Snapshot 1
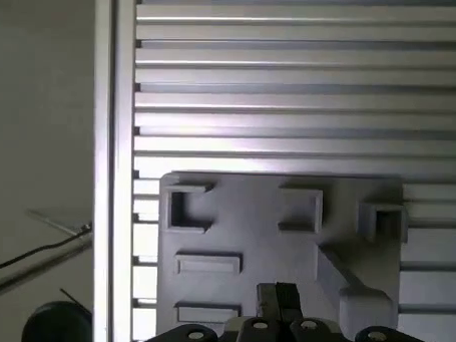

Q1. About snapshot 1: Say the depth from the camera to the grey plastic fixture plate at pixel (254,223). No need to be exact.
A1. 0.35 m.

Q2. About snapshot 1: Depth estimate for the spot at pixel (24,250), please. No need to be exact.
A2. 1.20 m.

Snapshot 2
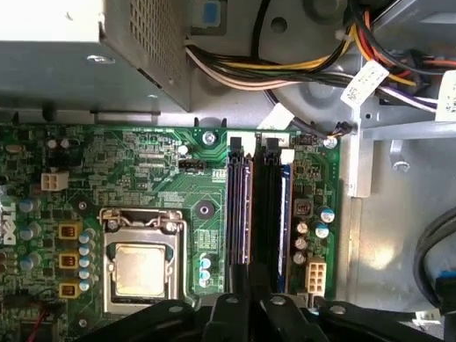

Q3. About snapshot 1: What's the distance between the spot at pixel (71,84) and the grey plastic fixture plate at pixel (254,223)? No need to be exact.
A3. 1.00 m.

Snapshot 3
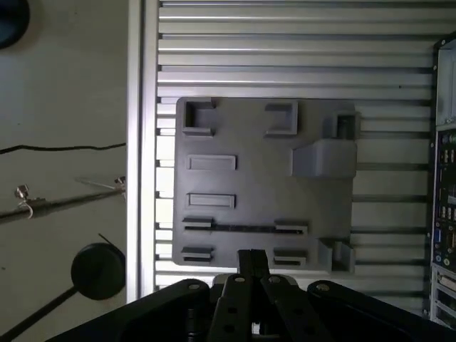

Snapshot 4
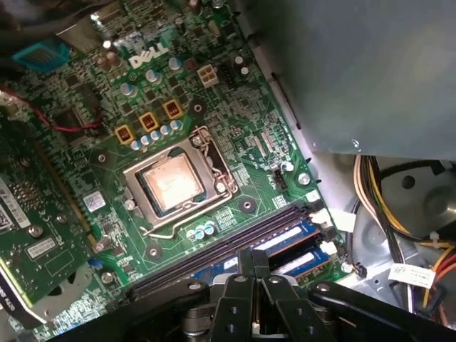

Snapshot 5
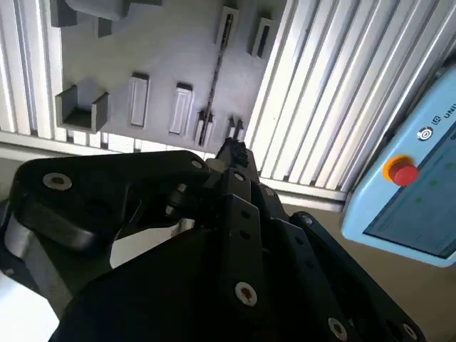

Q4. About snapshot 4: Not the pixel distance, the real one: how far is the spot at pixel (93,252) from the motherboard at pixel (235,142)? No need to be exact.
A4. 0.12 m.

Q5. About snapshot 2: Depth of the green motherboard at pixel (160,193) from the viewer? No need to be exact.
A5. 0.21 m.

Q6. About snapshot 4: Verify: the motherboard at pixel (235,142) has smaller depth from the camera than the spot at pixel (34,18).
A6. Nope.

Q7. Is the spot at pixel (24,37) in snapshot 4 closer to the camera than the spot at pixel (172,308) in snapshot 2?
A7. Nope.

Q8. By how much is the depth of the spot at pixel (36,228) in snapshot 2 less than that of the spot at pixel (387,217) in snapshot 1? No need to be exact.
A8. 0.12 m.

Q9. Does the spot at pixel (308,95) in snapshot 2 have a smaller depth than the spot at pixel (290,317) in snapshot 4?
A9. Nope.

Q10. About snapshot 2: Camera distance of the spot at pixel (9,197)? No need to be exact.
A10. 0.21 m.

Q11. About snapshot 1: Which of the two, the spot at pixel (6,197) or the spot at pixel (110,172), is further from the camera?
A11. The spot at pixel (6,197).

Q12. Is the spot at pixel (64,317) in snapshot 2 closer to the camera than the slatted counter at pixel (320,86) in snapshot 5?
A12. Yep.

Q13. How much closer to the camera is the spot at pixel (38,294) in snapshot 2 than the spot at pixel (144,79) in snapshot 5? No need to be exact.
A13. 0.08 m.

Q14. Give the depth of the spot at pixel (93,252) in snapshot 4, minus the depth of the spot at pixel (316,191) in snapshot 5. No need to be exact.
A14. -0.21 m.

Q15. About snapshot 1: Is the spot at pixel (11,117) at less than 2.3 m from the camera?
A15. Yep.

